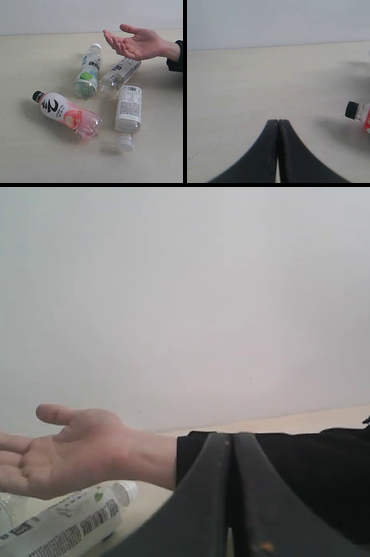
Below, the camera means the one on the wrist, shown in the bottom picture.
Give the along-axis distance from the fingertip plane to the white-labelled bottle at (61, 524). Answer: About 0.224 m, forward only.
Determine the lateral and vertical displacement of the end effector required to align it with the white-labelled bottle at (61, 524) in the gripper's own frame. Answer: 0.175 m left and 0.239 m down, then it's aligned.
